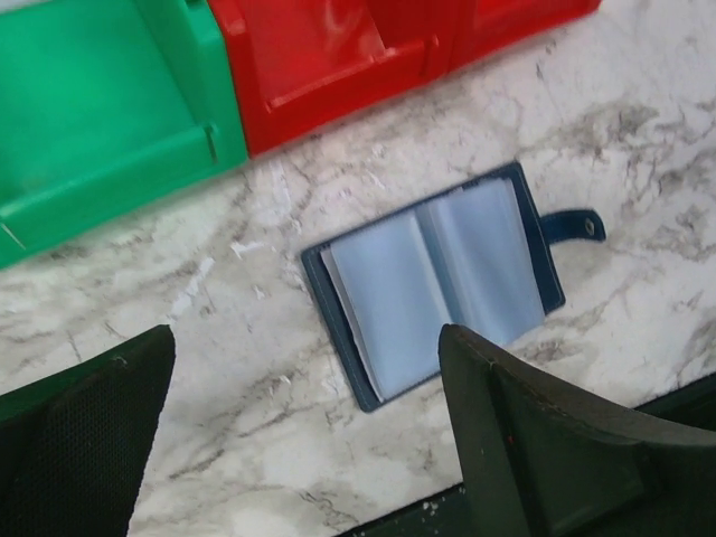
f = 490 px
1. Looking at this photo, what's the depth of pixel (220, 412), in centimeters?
25.6
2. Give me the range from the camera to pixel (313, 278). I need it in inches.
10.6
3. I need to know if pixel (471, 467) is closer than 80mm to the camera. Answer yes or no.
No
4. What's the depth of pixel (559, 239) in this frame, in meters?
0.330
